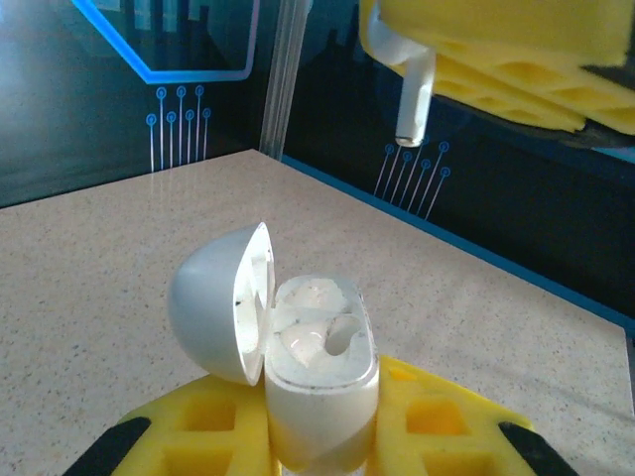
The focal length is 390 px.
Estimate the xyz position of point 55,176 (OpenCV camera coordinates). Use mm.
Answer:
(-349, -82, 509)

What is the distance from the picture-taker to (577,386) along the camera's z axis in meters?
0.42

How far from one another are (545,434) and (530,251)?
342 mm

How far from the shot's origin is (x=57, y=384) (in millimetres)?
299

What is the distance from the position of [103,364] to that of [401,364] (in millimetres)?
325

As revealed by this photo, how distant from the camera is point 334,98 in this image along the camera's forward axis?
2.410ft

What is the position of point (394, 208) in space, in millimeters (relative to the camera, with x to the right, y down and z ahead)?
(146, -54, 732)

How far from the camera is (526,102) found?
3.41 inches

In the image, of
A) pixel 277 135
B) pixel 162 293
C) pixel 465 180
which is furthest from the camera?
pixel 277 135

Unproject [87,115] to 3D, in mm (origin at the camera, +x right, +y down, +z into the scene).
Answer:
(-306, -162, 510)

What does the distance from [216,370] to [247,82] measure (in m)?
0.73

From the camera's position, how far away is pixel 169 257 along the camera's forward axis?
45.8 centimetres

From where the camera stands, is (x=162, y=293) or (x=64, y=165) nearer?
(x=162, y=293)

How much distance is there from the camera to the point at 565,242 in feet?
1.95

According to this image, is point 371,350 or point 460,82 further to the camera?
point 460,82

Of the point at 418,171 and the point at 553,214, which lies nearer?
the point at 553,214

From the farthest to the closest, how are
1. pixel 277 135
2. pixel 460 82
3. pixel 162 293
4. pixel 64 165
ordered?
pixel 277 135 → pixel 64 165 → pixel 162 293 → pixel 460 82

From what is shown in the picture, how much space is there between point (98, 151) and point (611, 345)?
29.11 inches

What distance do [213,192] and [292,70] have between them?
31.1 centimetres

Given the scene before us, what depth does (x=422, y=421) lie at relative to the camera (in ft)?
0.22

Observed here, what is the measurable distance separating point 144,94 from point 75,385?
0.42 meters

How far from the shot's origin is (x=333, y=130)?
75.9cm

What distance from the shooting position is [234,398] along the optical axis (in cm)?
6.8
